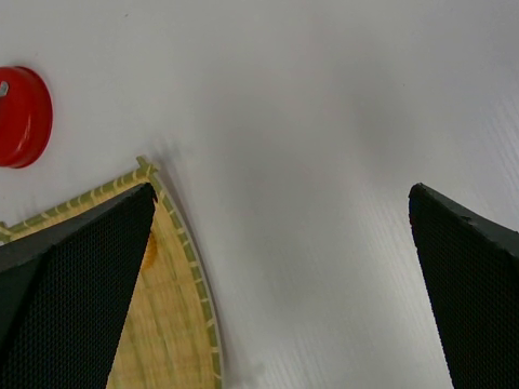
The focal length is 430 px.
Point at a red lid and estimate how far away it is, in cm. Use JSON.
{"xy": [9, 110], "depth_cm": 42.6}
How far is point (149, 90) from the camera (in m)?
0.387
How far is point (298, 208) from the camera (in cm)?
32.9
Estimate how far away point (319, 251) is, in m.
0.322
